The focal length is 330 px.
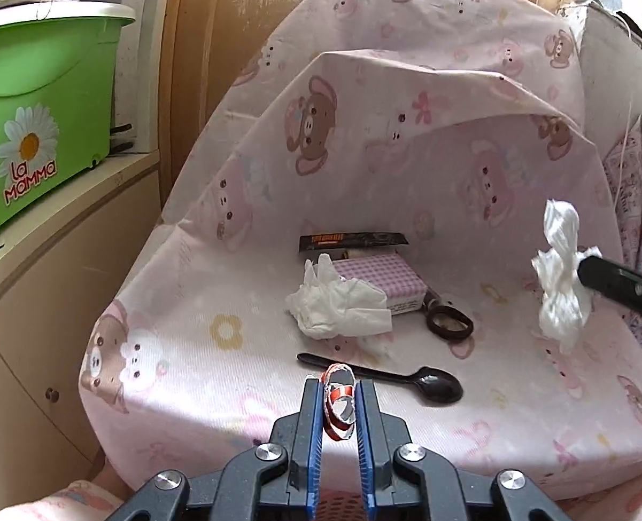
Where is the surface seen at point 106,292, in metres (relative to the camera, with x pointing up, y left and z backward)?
(-0.041, 0.348, -0.450)

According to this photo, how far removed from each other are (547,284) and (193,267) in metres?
0.253

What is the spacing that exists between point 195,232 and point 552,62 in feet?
1.815

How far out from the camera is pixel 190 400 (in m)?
0.172

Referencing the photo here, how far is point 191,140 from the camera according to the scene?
68.3 cm

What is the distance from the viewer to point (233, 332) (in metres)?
0.224

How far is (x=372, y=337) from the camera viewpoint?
23.9 cm

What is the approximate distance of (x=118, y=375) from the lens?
17.5 centimetres

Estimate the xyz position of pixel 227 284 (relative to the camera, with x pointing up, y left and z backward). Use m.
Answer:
(-0.019, 0.077, -0.264)

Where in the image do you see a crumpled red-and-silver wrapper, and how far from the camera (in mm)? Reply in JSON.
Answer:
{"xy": [339, 402], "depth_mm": 111}

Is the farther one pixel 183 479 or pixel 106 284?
pixel 106 284

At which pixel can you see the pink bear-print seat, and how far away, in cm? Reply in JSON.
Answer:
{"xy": [210, 354], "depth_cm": 20.5}

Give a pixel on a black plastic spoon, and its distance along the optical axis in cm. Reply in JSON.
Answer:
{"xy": [392, 378], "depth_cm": 20.4}

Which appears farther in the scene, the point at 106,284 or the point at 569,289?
the point at 106,284

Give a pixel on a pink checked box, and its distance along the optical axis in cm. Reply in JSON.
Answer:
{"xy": [386, 276], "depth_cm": 25.7}

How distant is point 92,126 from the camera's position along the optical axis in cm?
39.8

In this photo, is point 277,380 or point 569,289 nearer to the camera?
point 569,289

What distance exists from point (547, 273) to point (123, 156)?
62.2 centimetres

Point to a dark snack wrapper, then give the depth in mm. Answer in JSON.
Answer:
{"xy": [353, 242], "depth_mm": 301}

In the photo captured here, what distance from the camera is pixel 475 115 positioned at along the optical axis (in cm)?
24.9

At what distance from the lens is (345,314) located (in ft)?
0.725

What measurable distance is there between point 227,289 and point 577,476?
328 millimetres
